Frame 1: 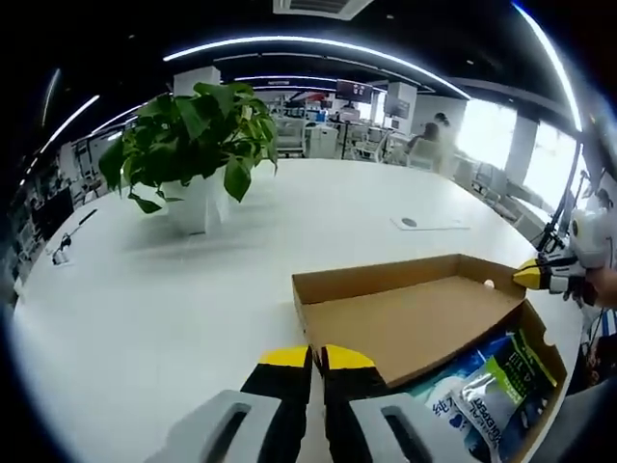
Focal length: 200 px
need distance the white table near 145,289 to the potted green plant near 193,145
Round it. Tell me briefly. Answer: I get 10 inches.
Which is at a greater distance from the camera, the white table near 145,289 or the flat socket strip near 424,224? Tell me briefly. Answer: The flat socket strip is the farther one.
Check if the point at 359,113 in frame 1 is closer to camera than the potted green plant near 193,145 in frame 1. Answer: Nope.
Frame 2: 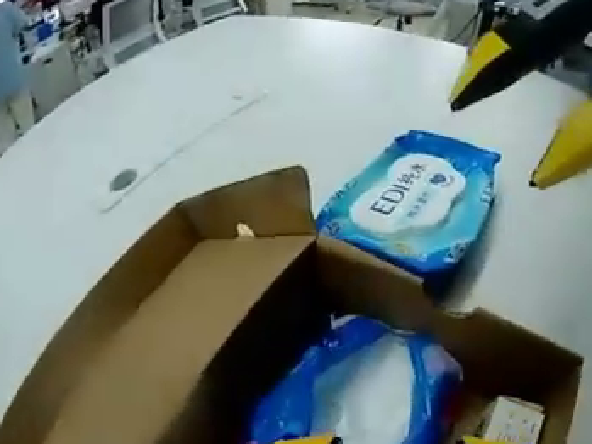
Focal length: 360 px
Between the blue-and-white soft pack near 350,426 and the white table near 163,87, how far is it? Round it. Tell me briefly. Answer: The distance is about 26 inches.
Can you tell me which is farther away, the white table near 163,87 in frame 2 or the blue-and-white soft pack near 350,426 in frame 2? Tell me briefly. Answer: the white table
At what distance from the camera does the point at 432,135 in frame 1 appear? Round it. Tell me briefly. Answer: Somewhere near 89 inches.
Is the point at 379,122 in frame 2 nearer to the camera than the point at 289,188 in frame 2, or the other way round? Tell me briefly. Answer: It's the point at 289,188 in frame 2.
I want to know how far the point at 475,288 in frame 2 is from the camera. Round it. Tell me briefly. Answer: 10 inches.
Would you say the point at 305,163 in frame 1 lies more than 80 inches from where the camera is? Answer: Nope.
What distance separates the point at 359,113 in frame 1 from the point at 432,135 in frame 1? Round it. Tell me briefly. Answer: About 48 inches apart.
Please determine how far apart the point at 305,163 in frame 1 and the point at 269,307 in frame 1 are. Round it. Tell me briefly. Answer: Approximately 28 inches.
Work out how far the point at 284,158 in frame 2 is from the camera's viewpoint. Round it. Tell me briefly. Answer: Approximately 16 inches.
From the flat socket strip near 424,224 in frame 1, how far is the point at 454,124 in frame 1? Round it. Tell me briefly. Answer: Best guess: 205 inches.
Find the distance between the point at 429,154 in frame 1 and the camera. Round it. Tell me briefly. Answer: It's about 93 inches away.
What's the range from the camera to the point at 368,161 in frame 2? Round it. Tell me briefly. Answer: Looks like 15 inches.
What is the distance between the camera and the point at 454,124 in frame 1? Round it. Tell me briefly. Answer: Somewhere near 134 inches.
